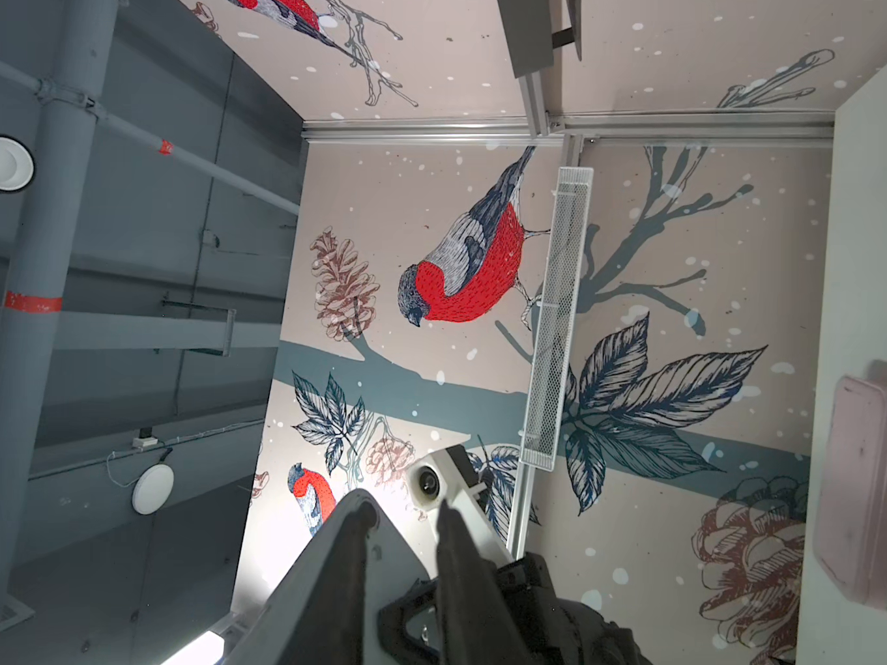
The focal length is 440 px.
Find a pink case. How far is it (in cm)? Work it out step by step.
Position in the image: (869, 458)
Endpoints: (847, 598), (881, 384)
Size in pixels = √((881 − 847)² + (598 − 384)²) = 217 px
Physical size ≈ 20.3 cm
Distance from the camera = focal length × physical size ÷ size in pixels = 440 × 20.3 ÷ 217 = 41.2 cm
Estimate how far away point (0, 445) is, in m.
1.484
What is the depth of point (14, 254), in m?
1.535
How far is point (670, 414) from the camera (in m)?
0.713
